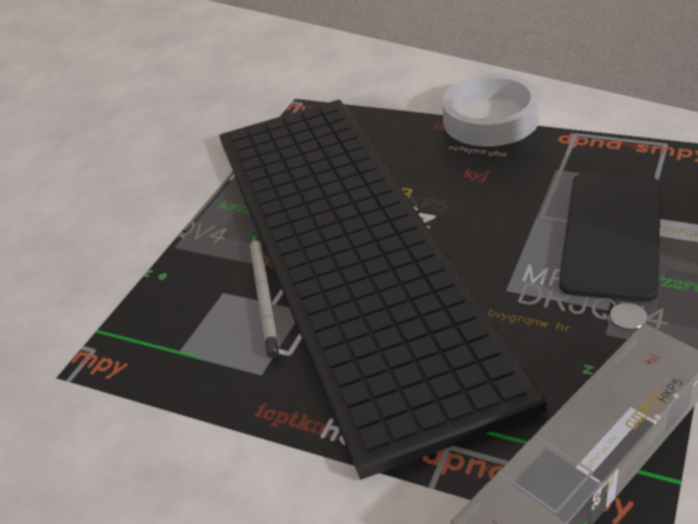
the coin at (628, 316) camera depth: 0.596 m.
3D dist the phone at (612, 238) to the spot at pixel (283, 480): 0.316 m.
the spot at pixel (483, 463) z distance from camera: 0.522 m.
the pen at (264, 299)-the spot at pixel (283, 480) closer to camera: The spot at pixel (283, 480).
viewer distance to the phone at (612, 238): 0.650 m.
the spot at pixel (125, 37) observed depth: 1.073 m.
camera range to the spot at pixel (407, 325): 0.597 m.
